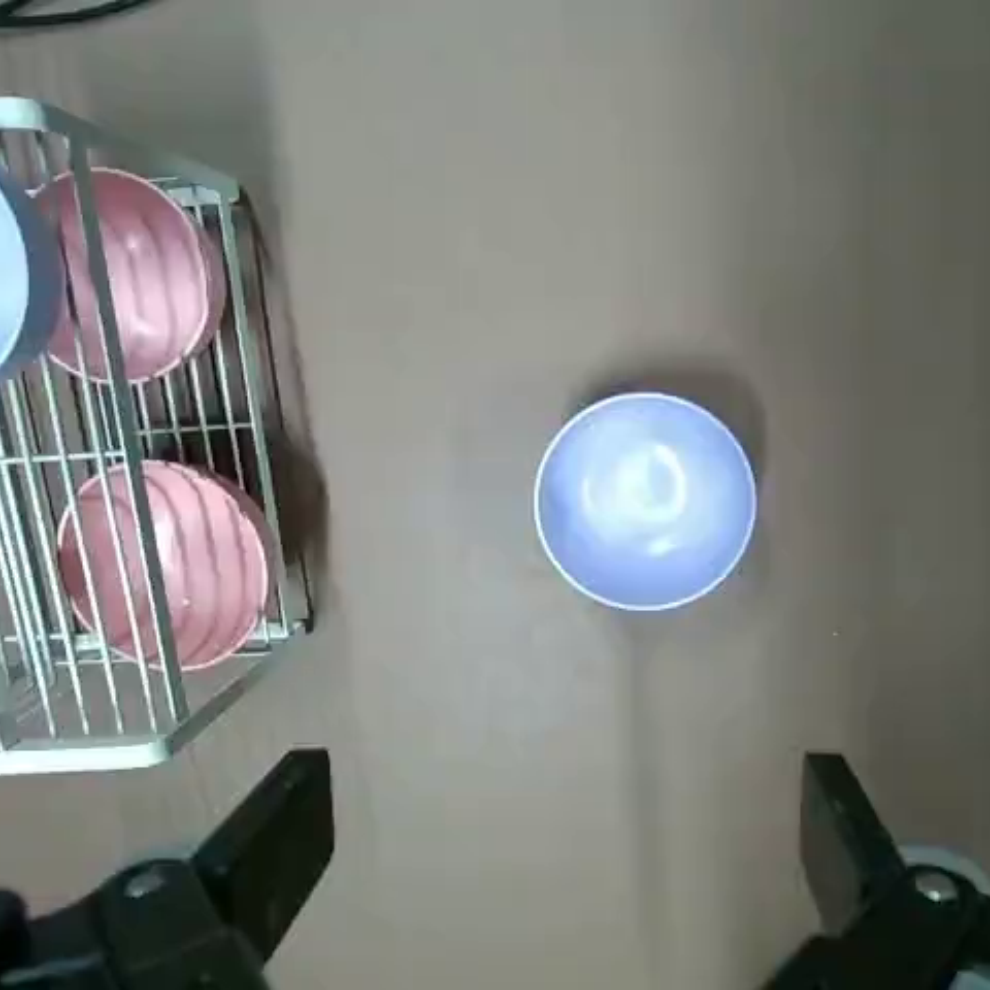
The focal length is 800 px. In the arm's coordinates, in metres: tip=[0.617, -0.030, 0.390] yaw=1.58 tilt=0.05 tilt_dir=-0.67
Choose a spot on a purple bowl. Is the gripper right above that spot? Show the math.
Purple bowl: pixel (646, 502)
Going straight down, the gripper lands at: (629, 488)
Offset right in the picture ~ 0.011 m
Offset up in the picture ~ -0.009 m
Picture right, in the arm's axes = (cos(yaw), sin(yaw)) = (cos(1.58), sin(1.58)) = (-0.009, 1.000)
Picture up, in the arm's axes = (-sin(yaw), cos(yaw)) = (-1.000, -0.009)
Move = offset right * picture right + offset up * picture up = 0.011 * (-0.009, 1.000) + (-0.009) * (-1.000, -0.009) = (0.009, 0.011) m
Goal = tip + move = (0.617, -0.030) + (0.009, 0.011) = (0.626, -0.019) m
Distance to move = sqrt(0.009**2 + 0.011**2) = 0.014 m
Lined up (within 0.02 m)? 0.014 < 0.02, so yes
